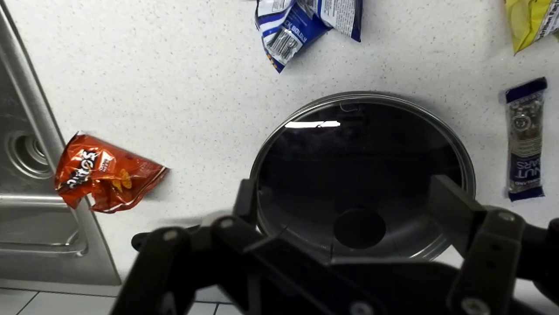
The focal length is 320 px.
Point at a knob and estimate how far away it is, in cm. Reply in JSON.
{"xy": [359, 228], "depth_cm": 36.0}
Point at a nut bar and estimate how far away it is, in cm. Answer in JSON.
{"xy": [525, 145], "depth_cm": 39.0}
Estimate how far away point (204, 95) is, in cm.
43.6
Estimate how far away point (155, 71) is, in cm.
42.9
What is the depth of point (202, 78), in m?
0.425
